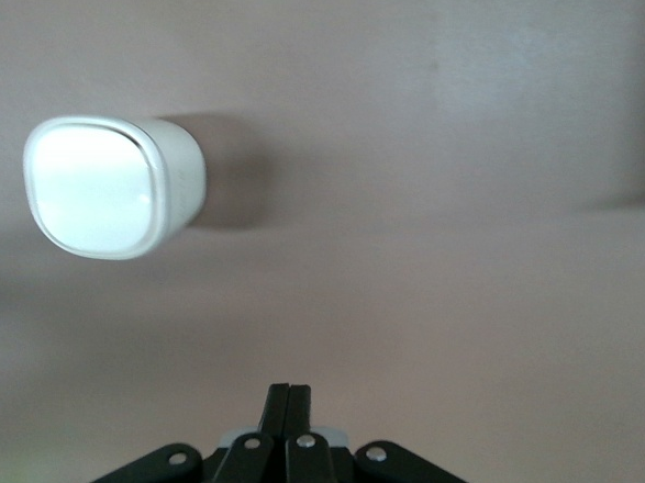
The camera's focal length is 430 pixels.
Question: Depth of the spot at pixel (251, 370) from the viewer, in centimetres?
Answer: 57.8 centimetres, roughly.

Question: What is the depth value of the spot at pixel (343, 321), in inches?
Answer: Somewhere near 21.4 inches.

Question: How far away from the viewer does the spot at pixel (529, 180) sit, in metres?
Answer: 0.473 metres or so.

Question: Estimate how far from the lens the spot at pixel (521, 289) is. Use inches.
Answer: Maybe 20.0 inches.

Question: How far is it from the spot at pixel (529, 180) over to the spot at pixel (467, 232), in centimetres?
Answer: My estimate is 8.7 centimetres.

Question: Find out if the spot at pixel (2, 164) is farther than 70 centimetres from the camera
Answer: No.

